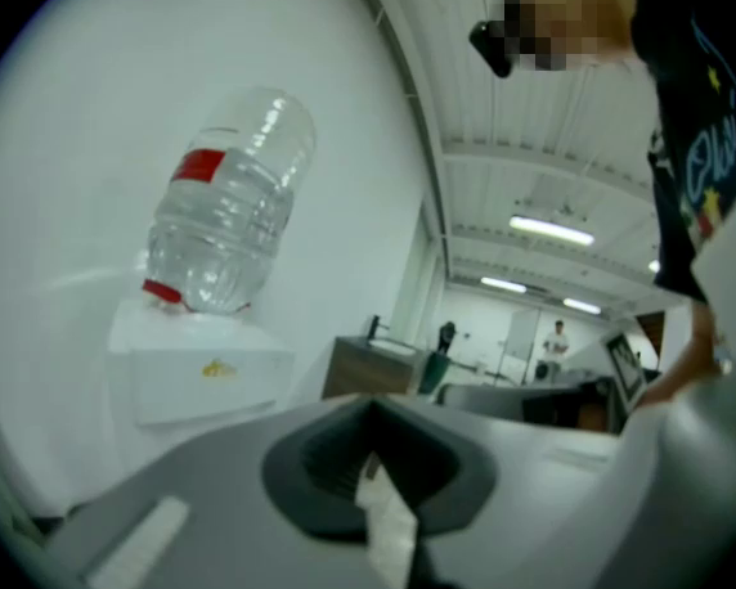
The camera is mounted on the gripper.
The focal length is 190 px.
Taking depth into account, the point at (295, 268) and the point at (369, 203) are 0.66 meters apart.
The depth of the point at (362, 274) is 1.21 meters.
The point at (369, 203) has a depth from the camera of 1.12 meters.
From where the picture was taken, the point at (362, 318) is about 1.33 meters away.
